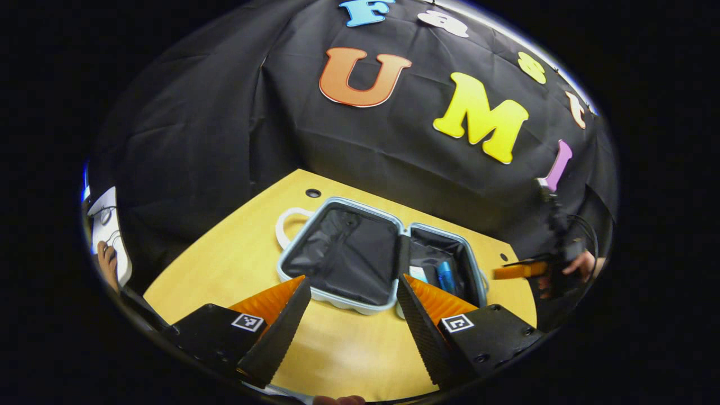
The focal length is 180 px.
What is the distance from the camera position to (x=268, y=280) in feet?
0.913

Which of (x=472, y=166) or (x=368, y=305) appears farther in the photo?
(x=472, y=166)

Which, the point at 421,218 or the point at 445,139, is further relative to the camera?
the point at 421,218

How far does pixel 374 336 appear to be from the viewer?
0.771 ft

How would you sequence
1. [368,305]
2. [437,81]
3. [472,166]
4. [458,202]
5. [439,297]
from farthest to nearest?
[458,202]
[472,166]
[437,81]
[368,305]
[439,297]

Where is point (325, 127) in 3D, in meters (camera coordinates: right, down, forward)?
(-0.122, -0.313, 0.582)

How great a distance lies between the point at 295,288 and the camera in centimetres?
11.6

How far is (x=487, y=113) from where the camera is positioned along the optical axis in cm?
42.2

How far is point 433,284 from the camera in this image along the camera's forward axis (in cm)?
36.8

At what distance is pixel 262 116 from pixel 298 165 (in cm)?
29.2

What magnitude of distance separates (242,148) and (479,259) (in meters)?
1.032

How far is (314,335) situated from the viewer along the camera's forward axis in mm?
211

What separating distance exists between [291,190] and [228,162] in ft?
1.104

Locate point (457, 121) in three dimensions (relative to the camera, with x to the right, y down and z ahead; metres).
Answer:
(0.328, -0.315, 0.473)

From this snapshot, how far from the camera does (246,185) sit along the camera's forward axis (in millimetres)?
674

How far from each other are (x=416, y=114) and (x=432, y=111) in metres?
0.058

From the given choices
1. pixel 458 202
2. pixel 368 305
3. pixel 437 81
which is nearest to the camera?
pixel 368 305

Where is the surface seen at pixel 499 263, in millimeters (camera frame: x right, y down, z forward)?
(558, 266, 507)

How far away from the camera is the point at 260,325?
0.059m

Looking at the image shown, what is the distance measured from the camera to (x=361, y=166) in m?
0.636

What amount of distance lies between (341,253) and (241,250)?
22.0 cm

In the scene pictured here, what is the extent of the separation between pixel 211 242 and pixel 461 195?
800mm

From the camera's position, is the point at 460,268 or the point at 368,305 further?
the point at 460,268
